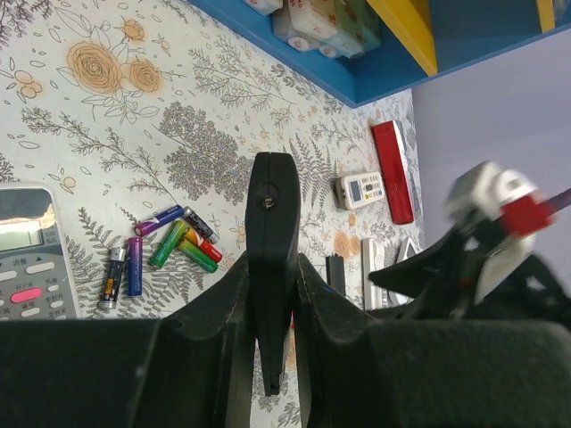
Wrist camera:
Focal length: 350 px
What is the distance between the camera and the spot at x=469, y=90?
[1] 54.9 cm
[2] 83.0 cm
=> [2] 83.0 cm
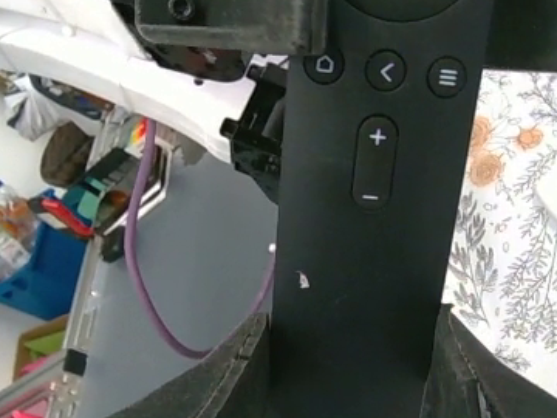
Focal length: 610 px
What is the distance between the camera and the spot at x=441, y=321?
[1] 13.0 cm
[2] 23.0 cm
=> [1] 13.0 cm
